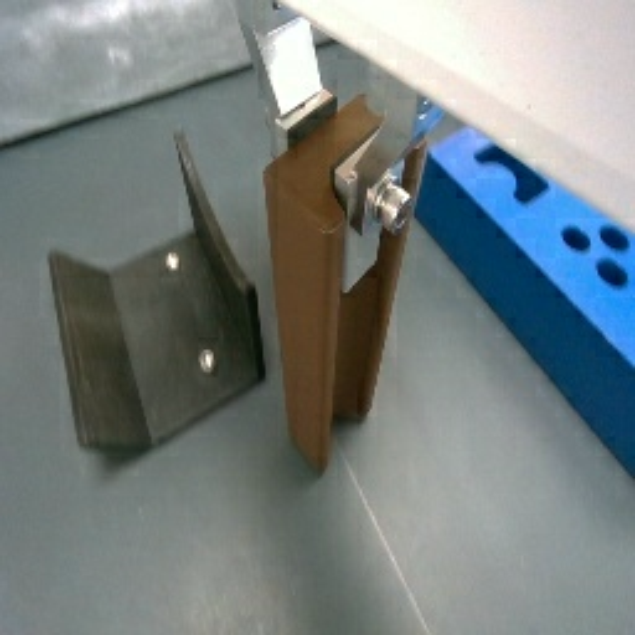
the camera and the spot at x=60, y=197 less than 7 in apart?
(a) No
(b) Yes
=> a
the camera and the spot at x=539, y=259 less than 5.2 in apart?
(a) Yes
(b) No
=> b
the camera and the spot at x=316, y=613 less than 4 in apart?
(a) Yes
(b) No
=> b
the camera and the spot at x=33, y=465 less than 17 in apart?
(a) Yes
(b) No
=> a
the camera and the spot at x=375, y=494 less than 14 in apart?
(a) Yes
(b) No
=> a
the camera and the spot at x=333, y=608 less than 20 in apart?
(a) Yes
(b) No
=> a
